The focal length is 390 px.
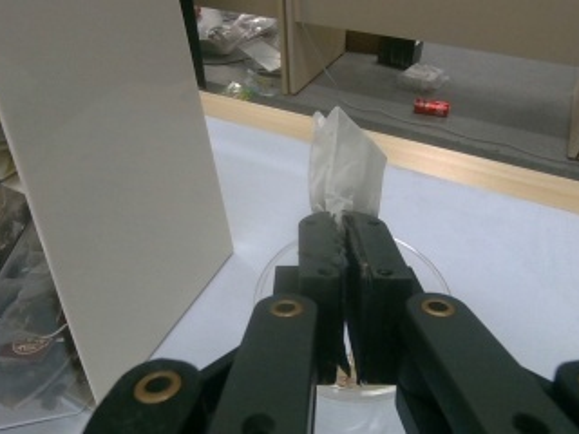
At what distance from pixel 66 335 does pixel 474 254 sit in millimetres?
248

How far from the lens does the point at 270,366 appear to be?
0.06 metres

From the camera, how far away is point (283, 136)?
1.257 ft

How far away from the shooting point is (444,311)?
0.07m

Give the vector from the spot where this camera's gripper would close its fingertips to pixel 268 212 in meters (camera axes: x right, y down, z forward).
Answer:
(-0.028, -0.012, 0.195)

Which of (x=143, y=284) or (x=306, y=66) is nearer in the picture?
(x=143, y=284)

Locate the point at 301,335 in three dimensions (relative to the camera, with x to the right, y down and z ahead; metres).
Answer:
(0.002, 0.019, 0.064)

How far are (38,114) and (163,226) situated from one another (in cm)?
8.4

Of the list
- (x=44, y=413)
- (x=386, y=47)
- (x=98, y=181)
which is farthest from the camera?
(x=386, y=47)

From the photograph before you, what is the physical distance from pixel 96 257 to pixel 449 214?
242mm

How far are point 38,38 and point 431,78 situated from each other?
184.9 centimetres

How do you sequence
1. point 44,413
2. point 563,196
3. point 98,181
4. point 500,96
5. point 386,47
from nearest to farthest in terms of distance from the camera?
point 98,181, point 44,413, point 563,196, point 500,96, point 386,47

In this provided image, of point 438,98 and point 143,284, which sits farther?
point 438,98

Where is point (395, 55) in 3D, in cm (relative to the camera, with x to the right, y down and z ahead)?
(51.8, -79.2, 190.2)

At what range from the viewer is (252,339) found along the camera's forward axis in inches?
2.50

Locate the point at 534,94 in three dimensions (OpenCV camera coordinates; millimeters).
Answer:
(1075, -535, 1680)

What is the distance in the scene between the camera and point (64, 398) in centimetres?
19.3

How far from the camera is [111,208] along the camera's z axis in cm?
16.9

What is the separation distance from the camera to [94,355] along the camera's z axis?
0.19 metres

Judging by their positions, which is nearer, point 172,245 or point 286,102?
point 172,245

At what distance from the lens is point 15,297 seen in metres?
0.16

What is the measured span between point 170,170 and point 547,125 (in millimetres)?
1724

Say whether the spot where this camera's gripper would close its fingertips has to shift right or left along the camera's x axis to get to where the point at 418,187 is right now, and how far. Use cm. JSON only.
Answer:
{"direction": "right", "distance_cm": 9.4}

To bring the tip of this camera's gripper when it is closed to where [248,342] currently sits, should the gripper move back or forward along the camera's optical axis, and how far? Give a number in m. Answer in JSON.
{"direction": "back", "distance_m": 0.050}

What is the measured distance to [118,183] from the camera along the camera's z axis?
16.8 centimetres

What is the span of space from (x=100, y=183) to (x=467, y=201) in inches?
10.30

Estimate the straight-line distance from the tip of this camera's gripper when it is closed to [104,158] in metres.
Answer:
0.10
